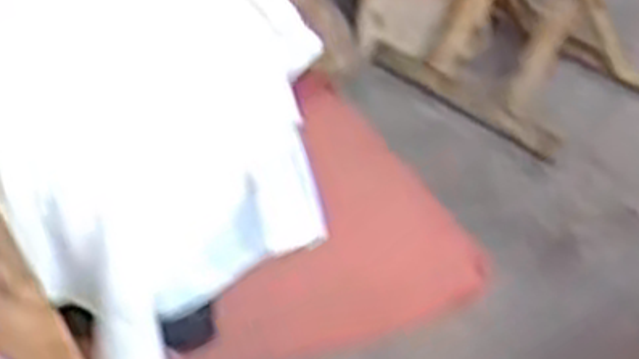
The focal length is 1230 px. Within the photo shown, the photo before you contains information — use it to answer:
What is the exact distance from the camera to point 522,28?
1.582m

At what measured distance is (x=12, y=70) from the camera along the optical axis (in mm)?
754

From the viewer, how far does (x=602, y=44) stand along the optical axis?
148.7 cm

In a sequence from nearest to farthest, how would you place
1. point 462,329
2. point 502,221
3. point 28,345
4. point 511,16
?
point 28,345, point 462,329, point 502,221, point 511,16

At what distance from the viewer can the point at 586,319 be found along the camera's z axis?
3.995 feet

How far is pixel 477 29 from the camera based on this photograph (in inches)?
60.66

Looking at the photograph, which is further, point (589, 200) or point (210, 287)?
point (589, 200)

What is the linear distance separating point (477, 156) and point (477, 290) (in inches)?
7.74

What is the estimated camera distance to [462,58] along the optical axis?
5.025 feet

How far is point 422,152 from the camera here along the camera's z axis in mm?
1384

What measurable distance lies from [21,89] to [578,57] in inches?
35.53

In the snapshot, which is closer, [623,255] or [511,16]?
[623,255]

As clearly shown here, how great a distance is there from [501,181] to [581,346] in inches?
8.70

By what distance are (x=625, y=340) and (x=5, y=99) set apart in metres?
0.693

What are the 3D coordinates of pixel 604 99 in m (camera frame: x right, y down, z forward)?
(0.350, -0.099, 1.488)

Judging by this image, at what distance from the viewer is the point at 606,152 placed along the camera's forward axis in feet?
4.670

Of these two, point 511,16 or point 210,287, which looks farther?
point 511,16

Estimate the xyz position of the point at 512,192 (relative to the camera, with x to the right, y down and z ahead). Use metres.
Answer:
(0.208, 0.014, 1.316)

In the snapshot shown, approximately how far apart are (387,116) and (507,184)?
0.195 meters

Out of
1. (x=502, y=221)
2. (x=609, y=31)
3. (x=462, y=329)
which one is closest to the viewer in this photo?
(x=462, y=329)

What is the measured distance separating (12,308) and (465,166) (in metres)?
0.879

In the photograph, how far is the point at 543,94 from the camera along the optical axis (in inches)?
57.51

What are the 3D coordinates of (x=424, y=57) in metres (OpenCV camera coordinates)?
(0.131, -0.154, 1.536)
